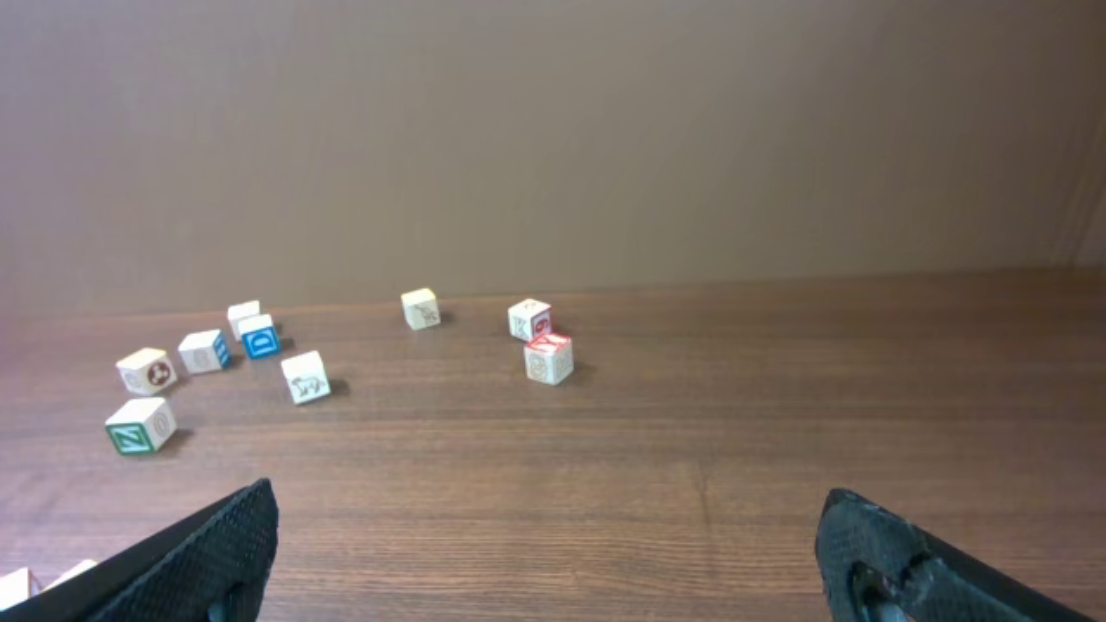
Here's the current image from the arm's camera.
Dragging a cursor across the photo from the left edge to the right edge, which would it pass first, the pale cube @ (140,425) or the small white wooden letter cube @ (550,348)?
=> the pale cube
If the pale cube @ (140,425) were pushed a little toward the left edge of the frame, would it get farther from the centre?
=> yes
